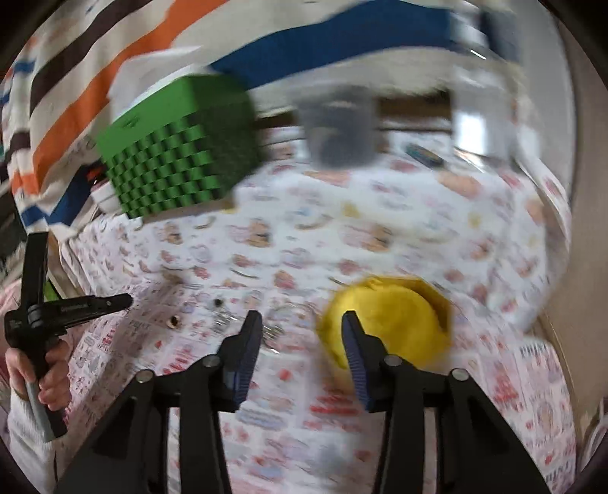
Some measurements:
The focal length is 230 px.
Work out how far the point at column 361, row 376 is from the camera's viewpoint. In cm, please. 8 centimetres
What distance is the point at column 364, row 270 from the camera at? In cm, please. 26 centimetres
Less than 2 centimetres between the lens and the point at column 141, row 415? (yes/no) no
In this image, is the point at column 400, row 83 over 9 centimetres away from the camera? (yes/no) yes
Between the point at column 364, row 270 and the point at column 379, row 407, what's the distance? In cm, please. 21 centimetres
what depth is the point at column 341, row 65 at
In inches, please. 8 inches
